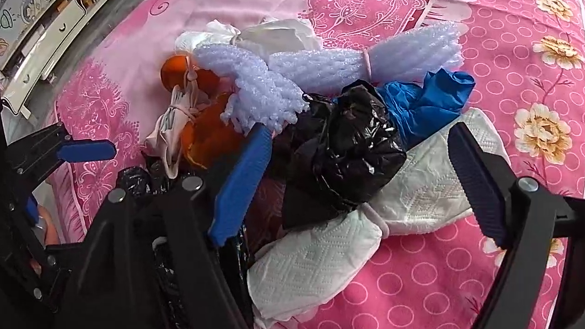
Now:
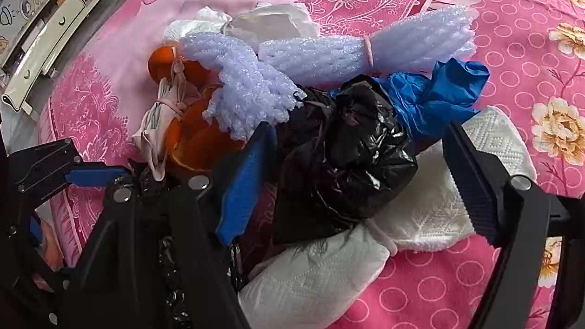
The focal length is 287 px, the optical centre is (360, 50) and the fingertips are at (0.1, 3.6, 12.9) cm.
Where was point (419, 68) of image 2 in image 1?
[412, 77]
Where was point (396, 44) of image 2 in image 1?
[392, 57]
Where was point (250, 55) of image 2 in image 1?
[262, 65]
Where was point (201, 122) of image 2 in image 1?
[216, 124]
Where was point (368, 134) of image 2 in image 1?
[364, 126]
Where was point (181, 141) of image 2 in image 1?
[195, 142]
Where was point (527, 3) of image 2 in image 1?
[514, 17]
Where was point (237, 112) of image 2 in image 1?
[253, 114]
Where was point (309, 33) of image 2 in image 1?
[313, 46]
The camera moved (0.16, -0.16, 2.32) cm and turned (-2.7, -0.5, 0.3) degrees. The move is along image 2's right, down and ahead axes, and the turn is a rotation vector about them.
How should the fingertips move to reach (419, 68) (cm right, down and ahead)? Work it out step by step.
Match in image 1: (412, 77)
Lens distortion: small
With the camera's turn undone = (412, 77) rotated by (2.7, 0.5, -0.3) degrees = (415, 63)
Disparity in y = 63 − 68 = -5 px, too small to triangulate
Estimated depth ≈ 18.0 cm
Right of the camera = (x − centre x) × depth / focal length = (419 − 360) × 18.0 / 287 = 3.7 cm
Down from the camera = (y − centre y) × depth / focal length = (68 − 50) × 18.0 / 287 = 1.1 cm
From the fingertips = (right, down, depth) − fingertips = (3.7, 1.1, 18.0) − (0.1, 3.6, 12.9) = (3.6, -2.5, 5.1) cm
Between the fingers? no
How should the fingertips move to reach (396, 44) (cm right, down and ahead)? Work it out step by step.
Match in image 1: (392, 57)
Lens distortion: small
With the camera's turn undone = (392, 57) rotated by (2.7, 0.5, -0.3) degrees = (395, 43)
Disparity in x = 395 − 396 = -1 px, too small to triangulate
Estimated depth ≈ 18.6 cm
Right of the camera = (x − centre x) × depth / focal length = (396 − 360) × 18.6 / 287 = 2.3 cm
Down from the camera = (y − centre y) × depth / focal length = (44 − 50) × 18.6 / 287 = -0.4 cm
From the fingertips = (right, down, depth) − fingertips = (2.3, -0.4, 18.6) − (0.1, 3.6, 12.9) = (2.2, -4.0, 5.7) cm
Between the fingers? no
